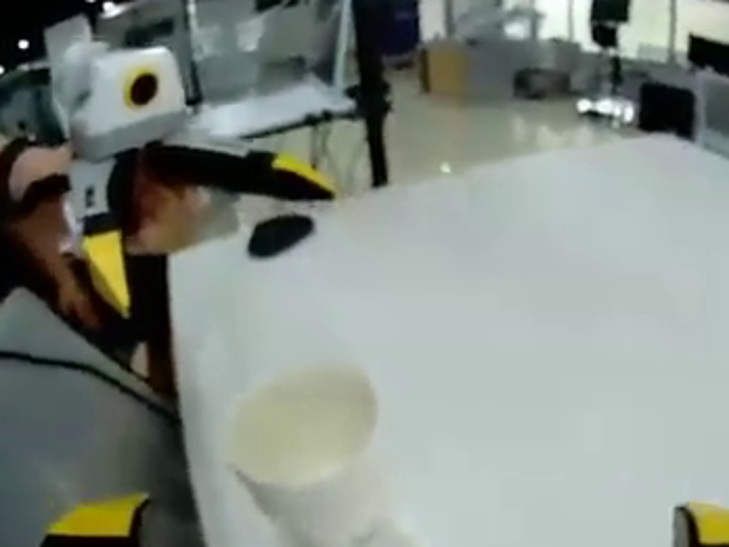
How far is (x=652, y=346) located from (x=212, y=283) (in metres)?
0.487

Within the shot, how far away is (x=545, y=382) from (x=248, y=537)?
0.249 metres

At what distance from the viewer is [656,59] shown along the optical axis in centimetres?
392.8

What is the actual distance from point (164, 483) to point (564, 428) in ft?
1.001

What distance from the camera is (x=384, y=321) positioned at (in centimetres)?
41.9

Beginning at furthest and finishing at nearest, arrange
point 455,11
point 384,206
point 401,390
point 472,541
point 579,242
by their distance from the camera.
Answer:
point 455,11
point 384,206
point 579,242
point 401,390
point 472,541

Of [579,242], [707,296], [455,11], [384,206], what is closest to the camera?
[707,296]

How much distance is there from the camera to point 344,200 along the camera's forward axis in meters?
0.699

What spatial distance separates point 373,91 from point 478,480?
26.86 inches

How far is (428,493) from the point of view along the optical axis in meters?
0.256

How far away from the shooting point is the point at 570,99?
15.338ft

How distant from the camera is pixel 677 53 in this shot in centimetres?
385.4

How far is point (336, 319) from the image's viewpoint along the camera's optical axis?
0.431 m

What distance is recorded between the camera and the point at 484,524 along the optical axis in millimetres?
230

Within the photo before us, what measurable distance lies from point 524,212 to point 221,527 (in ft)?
1.746

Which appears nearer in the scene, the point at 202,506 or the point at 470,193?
the point at 202,506

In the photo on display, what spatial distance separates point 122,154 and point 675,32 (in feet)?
19.073

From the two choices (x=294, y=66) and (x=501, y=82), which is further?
(x=294, y=66)

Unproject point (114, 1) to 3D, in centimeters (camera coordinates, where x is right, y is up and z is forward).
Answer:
(-333.1, 358.6, 430.9)

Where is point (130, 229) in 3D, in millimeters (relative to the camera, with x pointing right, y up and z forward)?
(-171, 35, 293)

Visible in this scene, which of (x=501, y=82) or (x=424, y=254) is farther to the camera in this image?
(x=501, y=82)

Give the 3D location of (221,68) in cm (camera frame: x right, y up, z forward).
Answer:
(-194.5, 273.9, 526.8)

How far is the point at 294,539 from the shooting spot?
0.781 feet
